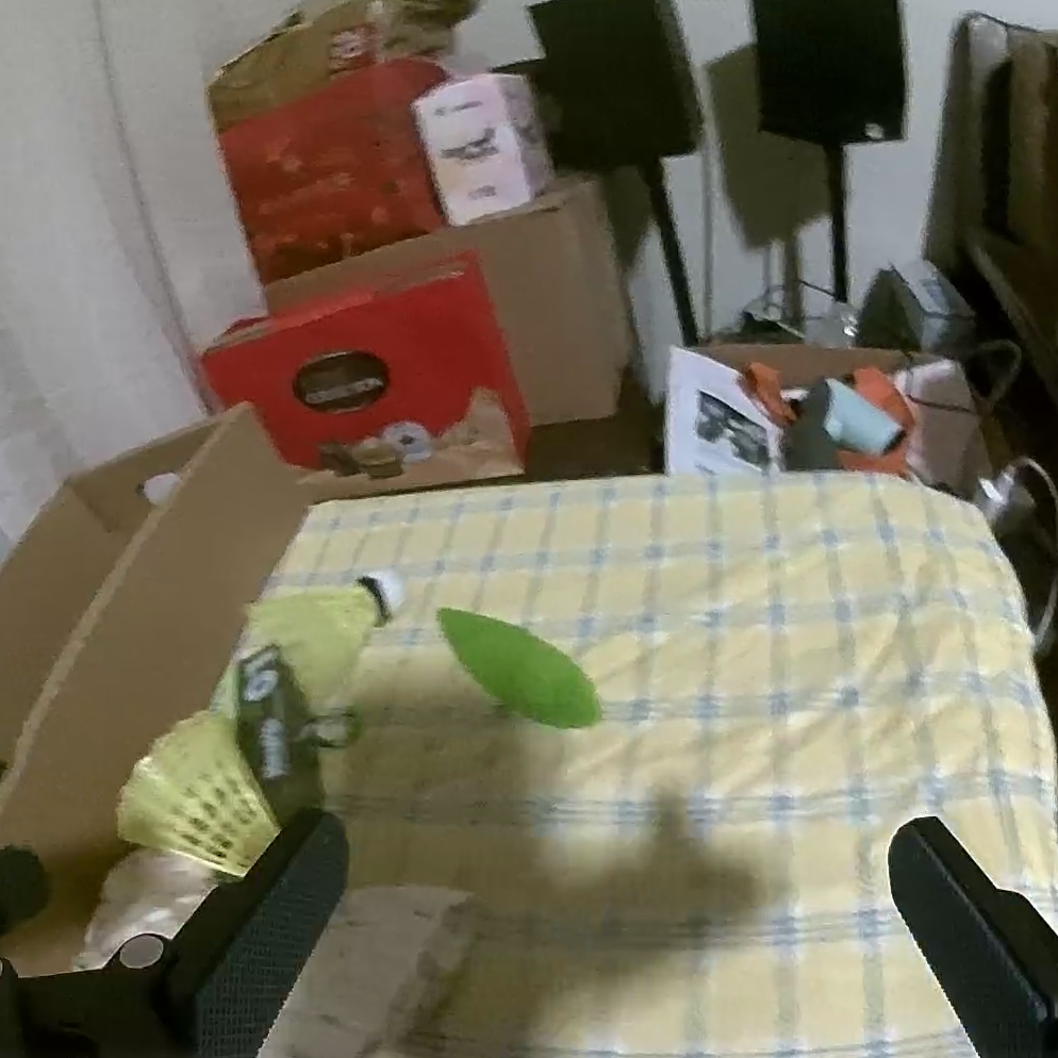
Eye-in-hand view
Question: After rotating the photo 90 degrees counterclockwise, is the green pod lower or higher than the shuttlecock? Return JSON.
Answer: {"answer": "higher"}

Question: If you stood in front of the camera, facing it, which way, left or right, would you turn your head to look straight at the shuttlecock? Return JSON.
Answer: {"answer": "right"}

